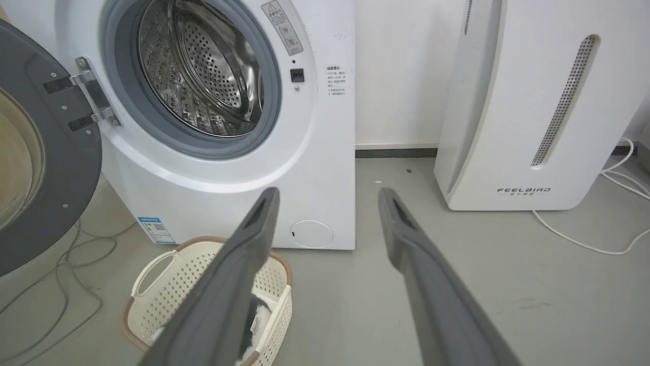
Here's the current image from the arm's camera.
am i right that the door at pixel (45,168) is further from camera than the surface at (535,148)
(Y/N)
N
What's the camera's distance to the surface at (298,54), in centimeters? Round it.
Close to 41 cm.
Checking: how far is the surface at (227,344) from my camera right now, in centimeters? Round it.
Roughly 6 cm.
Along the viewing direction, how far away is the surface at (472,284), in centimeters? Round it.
It's 60 cm away.
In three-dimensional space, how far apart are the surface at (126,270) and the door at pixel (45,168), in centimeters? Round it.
About 43 cm, straight-line.
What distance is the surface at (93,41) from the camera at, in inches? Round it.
It's 17 in away.
